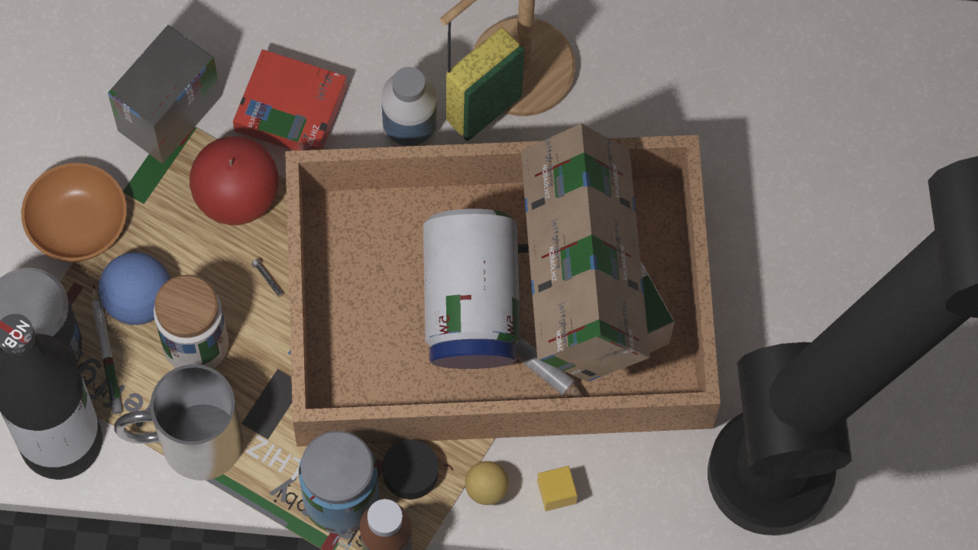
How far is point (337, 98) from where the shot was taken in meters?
2.704

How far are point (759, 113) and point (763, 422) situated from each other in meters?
0.441

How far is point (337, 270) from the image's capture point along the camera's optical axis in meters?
2.666

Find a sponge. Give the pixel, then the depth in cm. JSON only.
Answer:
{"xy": [484, 84], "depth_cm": 259.2}

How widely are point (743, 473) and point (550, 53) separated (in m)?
0.460

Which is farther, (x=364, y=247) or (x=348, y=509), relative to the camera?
(x=364, y=247)

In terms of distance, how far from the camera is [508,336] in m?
2.550

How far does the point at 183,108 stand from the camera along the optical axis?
265.7 cm

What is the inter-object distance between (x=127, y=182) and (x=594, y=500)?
0.533 meters

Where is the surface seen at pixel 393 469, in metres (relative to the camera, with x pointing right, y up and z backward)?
(-0.086, -0.175, -2.581)

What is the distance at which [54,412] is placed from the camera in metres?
2.424

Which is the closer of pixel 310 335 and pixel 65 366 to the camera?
pixel 65 366

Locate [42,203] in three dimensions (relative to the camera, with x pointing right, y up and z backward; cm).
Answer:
(-41.7, 6.7, -267.5)

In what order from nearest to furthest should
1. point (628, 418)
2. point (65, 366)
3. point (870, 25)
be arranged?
1. point (65, 366)
2. point (628, 418)
3. point (870, 25)

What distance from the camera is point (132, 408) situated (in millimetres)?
2619

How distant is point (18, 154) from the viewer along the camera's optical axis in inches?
106.56

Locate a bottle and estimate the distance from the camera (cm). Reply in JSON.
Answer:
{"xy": [386, 527], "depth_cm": 247.1}

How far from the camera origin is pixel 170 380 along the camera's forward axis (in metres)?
2.527

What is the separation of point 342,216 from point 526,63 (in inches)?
9.00
